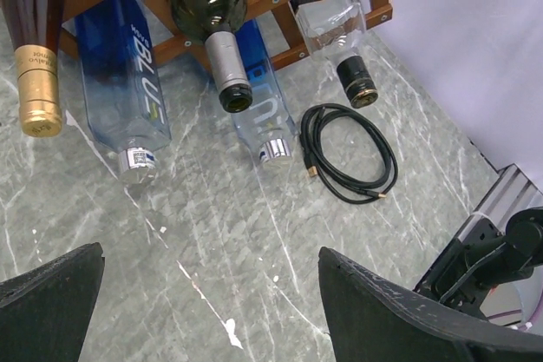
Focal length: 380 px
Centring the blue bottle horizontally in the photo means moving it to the right.
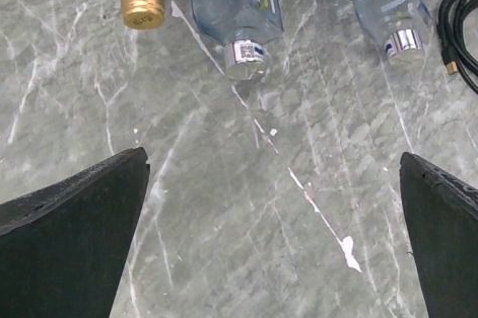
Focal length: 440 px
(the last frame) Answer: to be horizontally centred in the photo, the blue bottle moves left.
